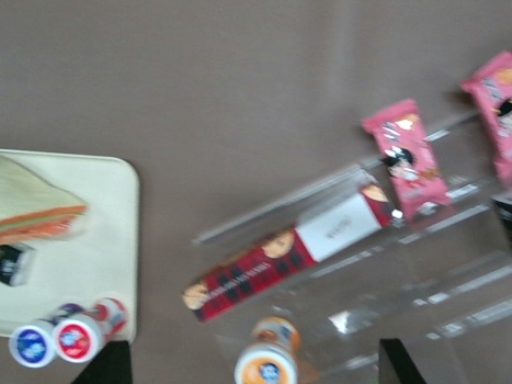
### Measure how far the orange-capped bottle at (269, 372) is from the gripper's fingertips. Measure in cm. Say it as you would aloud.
Twenty-five centimetres

